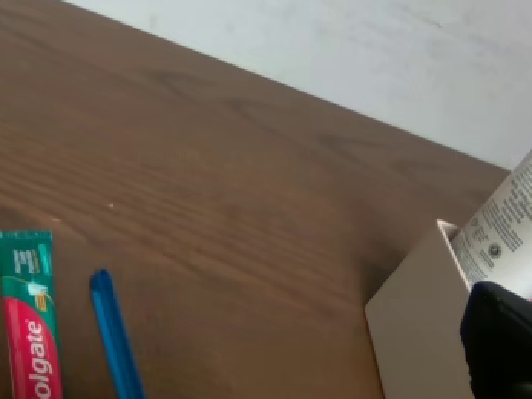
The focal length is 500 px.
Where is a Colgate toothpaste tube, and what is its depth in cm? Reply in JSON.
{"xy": [22, 247], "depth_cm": 28.3}
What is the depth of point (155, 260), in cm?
32.6
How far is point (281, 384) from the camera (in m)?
0.286
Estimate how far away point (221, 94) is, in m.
0.550
